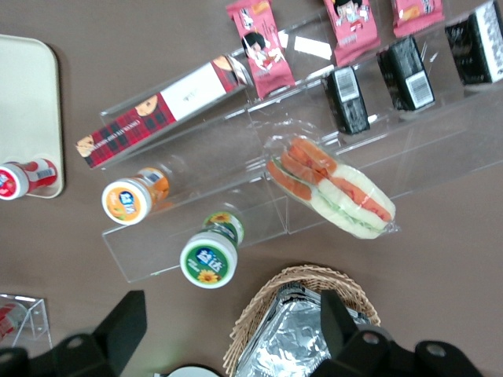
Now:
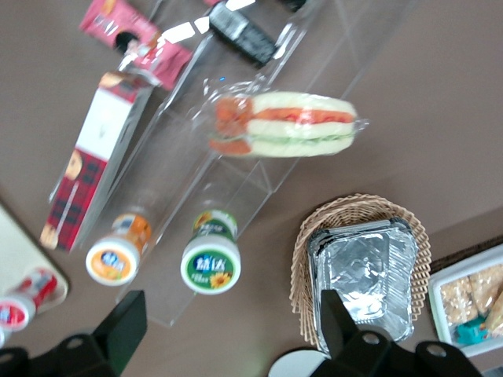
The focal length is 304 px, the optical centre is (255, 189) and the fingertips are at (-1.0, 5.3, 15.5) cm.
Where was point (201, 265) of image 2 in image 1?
[202, 257]
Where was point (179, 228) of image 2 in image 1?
[195, 211]
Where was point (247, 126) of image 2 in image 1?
[320, 181]
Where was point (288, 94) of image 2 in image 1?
[361, 175]
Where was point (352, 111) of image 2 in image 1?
[393, 215]
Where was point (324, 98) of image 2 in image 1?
[381, 192]
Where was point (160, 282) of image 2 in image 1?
[149, 243]
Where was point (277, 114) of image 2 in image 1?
[344, 185]
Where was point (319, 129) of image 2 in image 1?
[362, 213]
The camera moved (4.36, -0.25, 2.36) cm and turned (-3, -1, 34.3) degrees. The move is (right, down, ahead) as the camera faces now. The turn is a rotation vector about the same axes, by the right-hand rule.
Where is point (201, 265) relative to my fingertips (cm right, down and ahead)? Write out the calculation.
In image 1: (202, 257)
Lens distortion: small
Corrected for the turn = (202, 257) rotated by (3, 1, -34.3) degrees = (250, 257)
Disparity in x = 250 - 201 = 49 px
Pixels from centre = 250 - 255 = -5 px
Depth = (focal length * move right - pixels from centre * move ahead) / disparity = (304 * 4.36 - (-5) * 2.36) / 49 = (1325.44 - (-11.8)) / 49 = 1337.24 / 49 = 27.3 cm
Right of the camera = (x - centre x) * depth / focal length = (201 - 255) * 27.3 / 304 = -4.8 cm
Down from the camera = (y - centre y) * depth / focal length = (265 - 189) * 27.3 / 304 = 6.8 cm
Offset = (right, down, depth) - fingertips = (-4.8, 6.8, 27.3) - (-1.0, 5.3, 15.5) = (-3.8, 1.5, 11.8) cm
Would the fingertips close on that exact spot? no
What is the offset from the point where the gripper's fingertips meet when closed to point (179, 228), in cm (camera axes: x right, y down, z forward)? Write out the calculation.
In image 1: (195, 211)
Lens distortion: small
Corrected for the turn = (195, 211) rotated by (3, 1, -34.3) degrees = (219, 224)
Disparity in x = 219 - 179 = 40 px
Pixels from centre = 219 - 255 = -36 px
Depth = (focal length * move right - pixels from centre * move ahead) / disparity = (304 * 4.36 - (-36) * 2.36) / 40 = (1325.44 - (-84.96)) / 40 = 1410.4 / 40 = 35.3 cm
Right of the camera = (x - centre x) * depth / focal length = (179 - 255) * 35.3 / 304 = -8.8 cm
Down from the camera = (y - centre y) * depth / focal length = (228 - 189) * 35.3 / 304 = 4.5 cm
Offset = (right, down, depth) - fingertips = (-8.8, 4.5, 35.3) - (-1.0, 5.3, 15.5) = (-7.8, -0.8, 19.8) cm
Would the fingertips close on that exact spot? no
